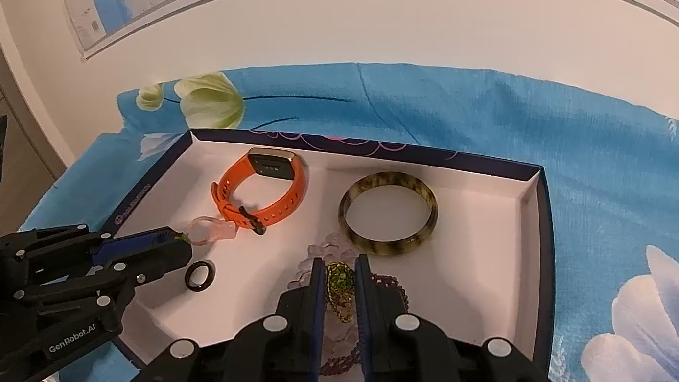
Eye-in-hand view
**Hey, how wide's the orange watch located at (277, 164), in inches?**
2.6 in

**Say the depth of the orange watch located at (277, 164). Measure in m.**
0.216 m

